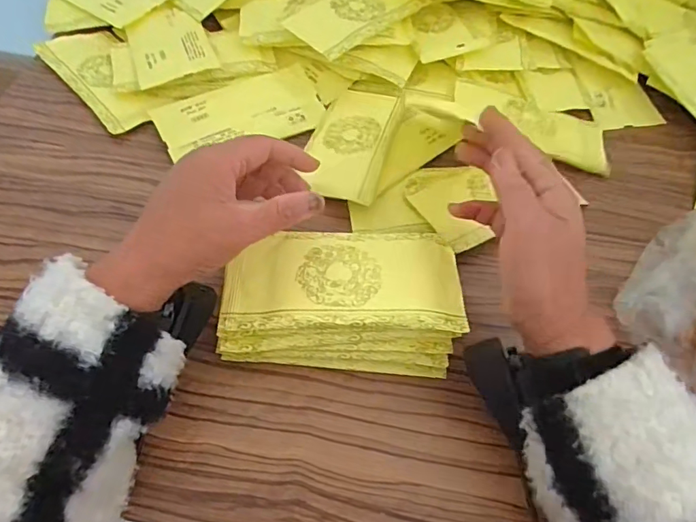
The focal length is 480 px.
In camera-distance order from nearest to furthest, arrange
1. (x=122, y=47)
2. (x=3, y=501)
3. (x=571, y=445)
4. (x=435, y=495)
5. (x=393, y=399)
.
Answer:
(x=3, y=501) → (x=571, y=445) → (x=435, y=495) → (x=393, y=399) → (x=122, y=47)

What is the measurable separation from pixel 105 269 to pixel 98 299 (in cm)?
2.0

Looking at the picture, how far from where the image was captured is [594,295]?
0.45m

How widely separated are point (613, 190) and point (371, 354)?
0.31 meters

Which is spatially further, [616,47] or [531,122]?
[616,47]

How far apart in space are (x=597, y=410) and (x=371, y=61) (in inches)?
16.46

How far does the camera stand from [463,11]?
59.3cm

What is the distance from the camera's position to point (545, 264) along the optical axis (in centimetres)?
28.9

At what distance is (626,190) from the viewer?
486 millimetres

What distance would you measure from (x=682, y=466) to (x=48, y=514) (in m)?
0.33

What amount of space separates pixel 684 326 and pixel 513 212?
178 millimetres

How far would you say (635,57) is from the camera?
0.57 m

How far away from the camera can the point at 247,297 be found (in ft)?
1.12

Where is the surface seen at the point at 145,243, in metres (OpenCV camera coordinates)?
(-0.117, -0.010, 0.273)

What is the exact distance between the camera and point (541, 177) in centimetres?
30.8

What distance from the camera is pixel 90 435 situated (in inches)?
9.87

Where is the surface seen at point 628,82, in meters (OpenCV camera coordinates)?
(0.332, -0.212, 0.574)

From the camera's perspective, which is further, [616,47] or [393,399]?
[616,47]

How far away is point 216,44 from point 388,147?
22.5 cm

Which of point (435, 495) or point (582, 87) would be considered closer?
point (435, 495)

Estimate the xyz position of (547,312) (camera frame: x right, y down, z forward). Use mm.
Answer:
(120, 31, 290)

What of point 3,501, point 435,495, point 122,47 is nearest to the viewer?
point 3,501

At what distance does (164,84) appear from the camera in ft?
1.62
